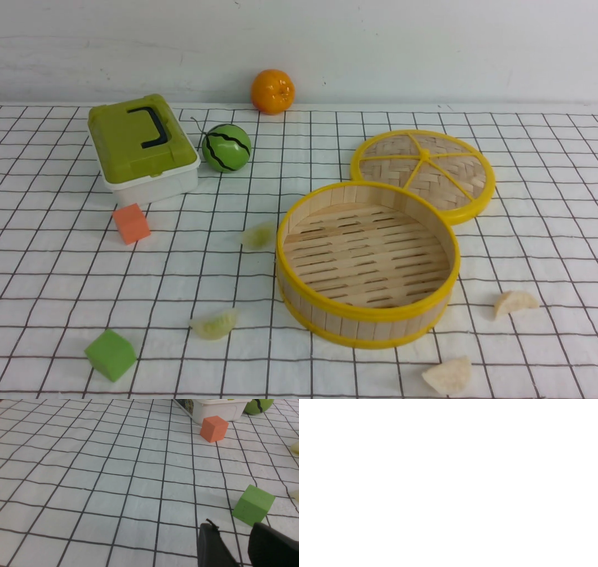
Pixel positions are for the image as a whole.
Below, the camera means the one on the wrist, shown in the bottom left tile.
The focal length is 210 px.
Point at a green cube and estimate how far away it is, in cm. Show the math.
Position in the image: (253, 505)
Edges: (244, 522), (262, 490)
Apparent size = √((262 − 244)² + (522 − 490)²) = 37 px
True size ≈ 4.7 cm
Depth = focal length × true size / apparent size = 210 × 4.7 / 37 = 26.7 cm
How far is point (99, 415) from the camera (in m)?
0.45
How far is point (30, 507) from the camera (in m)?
0.26
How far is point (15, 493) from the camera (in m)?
0.27
